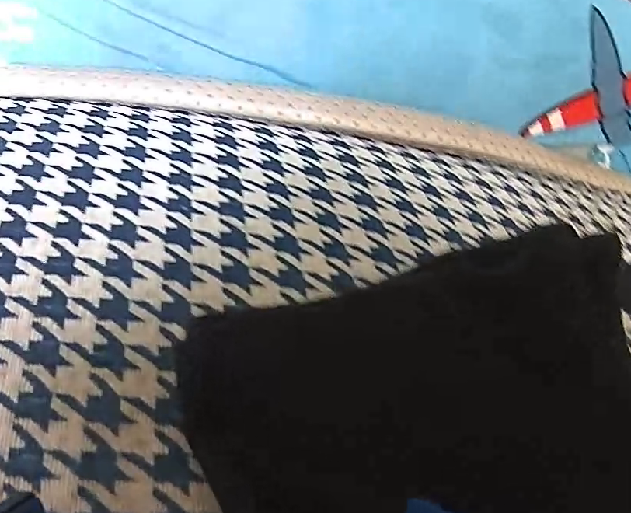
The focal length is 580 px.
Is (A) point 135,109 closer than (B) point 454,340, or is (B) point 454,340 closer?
(B) point 454,340

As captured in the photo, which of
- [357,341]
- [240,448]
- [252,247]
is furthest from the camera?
[252,247]

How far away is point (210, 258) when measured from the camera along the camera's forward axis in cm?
25.1

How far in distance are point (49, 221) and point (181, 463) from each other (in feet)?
0.422

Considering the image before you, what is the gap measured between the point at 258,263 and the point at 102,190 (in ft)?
0.274

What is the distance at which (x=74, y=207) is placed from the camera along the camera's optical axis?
249mm

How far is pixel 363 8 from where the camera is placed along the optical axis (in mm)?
385

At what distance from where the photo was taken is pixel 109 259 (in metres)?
0.232

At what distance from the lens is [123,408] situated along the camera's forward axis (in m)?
0.187

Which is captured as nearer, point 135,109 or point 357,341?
point 357,341

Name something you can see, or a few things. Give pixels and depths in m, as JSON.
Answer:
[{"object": "black garment", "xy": [414, 387], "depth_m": 0.183}]

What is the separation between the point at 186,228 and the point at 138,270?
0.035m

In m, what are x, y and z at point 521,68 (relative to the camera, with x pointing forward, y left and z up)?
(0.434, -0.168, 0.156)

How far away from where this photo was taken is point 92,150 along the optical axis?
0.286 metres

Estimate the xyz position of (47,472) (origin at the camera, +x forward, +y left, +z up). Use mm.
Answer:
(160, 85, -67)

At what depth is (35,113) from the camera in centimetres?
30.4

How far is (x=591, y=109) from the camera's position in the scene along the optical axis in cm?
46.5

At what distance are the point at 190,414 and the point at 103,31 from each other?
27.6 cm
